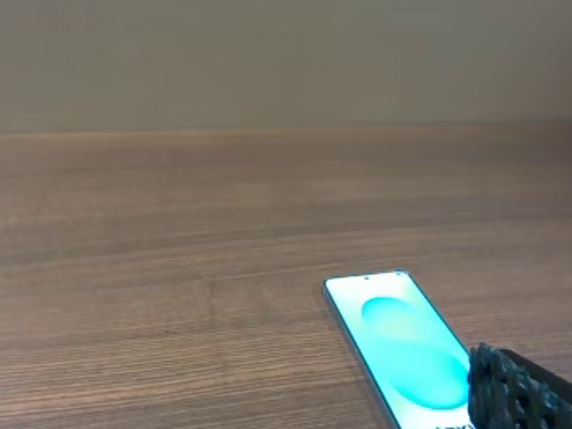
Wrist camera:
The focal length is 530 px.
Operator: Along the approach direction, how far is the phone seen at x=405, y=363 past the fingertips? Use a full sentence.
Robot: The forward distance from the fingertips along the gripper's pointing direction to the phone seen at x=405, y=363 is 169 mm.
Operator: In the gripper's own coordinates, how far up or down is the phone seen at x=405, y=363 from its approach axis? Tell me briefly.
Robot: You'd move 166 mm down.
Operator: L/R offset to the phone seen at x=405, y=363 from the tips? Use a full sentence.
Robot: In the left-right direction, the phone seen at x=405, y=363 is displaced from the claw by 104 mm right.
